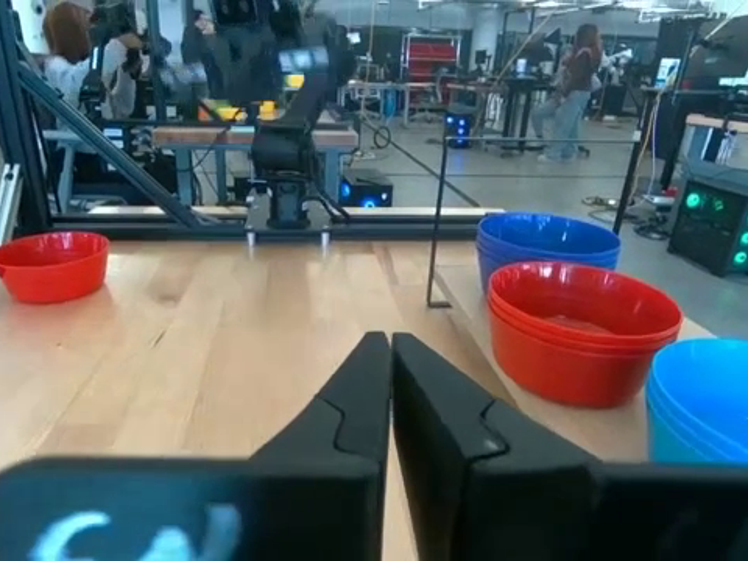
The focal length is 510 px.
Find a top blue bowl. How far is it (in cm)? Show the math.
Location: (553, 236)
Endpoints: (479, 226), (619, 246)
Size in the image = sqrt((619 - 479)**2 + (246 - 226)**2) = 141 px
Real size ~ 13.0 cm
Depth = focal length * real size / size in the image = 510 * 13.0 / 141 = 47.0 cm
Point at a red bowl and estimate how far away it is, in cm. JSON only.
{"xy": [69, 273], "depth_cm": 60.5}
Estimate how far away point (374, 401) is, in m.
0.07
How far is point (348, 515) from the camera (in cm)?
3.6
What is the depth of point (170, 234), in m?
0.85
